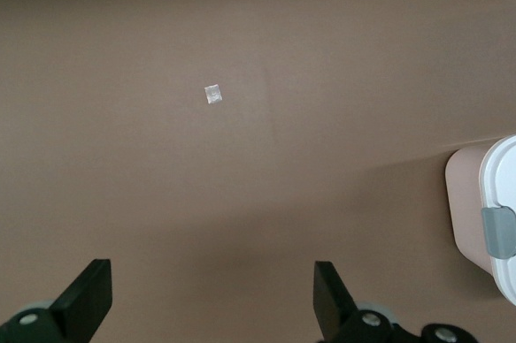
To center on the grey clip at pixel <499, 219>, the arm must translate right.
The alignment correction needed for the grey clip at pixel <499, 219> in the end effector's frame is 34cm to the right and 6cm down.
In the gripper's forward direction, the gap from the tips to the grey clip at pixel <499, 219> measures 26cm.
